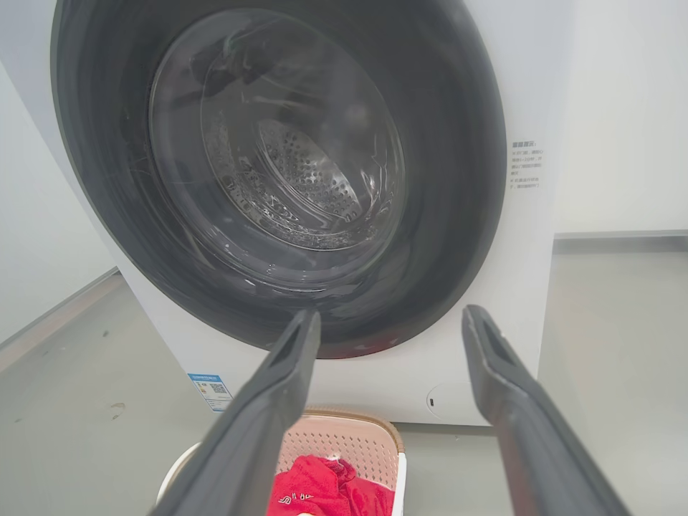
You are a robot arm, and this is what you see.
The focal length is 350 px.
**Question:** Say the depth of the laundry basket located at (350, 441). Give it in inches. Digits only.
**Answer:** 20.4

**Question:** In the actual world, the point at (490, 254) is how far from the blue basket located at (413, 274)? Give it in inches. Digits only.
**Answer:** No blue basket in view

